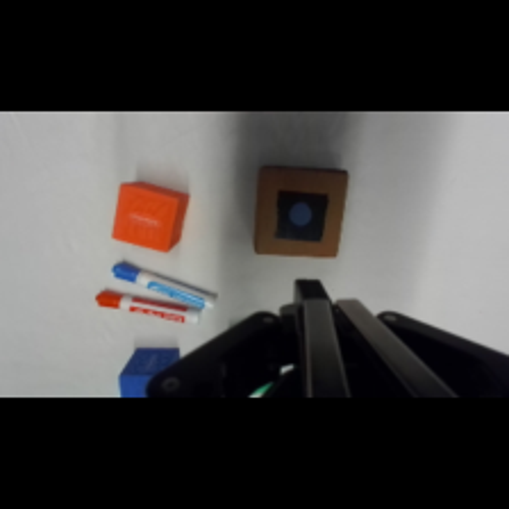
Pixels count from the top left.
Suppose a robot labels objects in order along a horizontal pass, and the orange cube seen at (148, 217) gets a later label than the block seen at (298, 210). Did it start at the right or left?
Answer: right
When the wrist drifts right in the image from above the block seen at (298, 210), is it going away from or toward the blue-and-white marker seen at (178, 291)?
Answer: away from
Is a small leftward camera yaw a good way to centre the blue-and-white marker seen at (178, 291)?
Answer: yes
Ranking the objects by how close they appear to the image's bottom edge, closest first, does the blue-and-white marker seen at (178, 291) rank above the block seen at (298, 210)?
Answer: yes
